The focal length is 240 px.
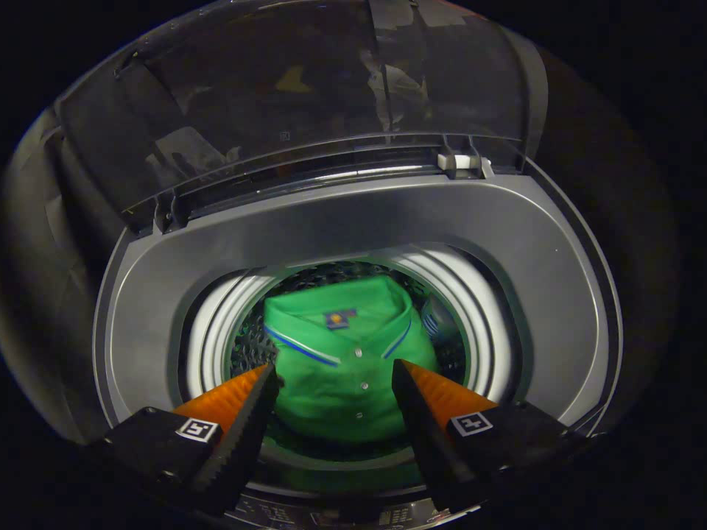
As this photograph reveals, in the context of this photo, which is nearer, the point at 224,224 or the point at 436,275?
the point at 224,224

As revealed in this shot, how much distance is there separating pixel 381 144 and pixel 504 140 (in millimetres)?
92

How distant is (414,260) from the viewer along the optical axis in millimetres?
183

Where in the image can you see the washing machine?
(149, 309)

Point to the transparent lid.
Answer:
[312,96]

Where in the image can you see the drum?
(256, 346)

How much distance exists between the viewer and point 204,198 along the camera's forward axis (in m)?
0.14

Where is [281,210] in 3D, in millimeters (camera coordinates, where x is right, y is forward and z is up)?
(-38, 124, 34)

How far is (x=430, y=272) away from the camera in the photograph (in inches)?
7.22

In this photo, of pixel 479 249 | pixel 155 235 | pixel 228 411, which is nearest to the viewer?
pixel 228 411

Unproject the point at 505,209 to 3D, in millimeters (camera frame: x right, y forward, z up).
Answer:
(97, 128, 41)

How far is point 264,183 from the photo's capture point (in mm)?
140

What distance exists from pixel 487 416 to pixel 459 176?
141 mm

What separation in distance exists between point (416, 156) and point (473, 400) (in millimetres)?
161

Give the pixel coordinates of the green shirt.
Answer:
(341,368)

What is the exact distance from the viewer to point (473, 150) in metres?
0.12

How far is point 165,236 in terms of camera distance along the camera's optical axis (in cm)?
12.1

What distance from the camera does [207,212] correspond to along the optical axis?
0.13 metres

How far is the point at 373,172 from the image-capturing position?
0.451ft

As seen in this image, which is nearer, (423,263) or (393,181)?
(393,181)

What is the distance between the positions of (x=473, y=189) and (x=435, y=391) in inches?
5.04
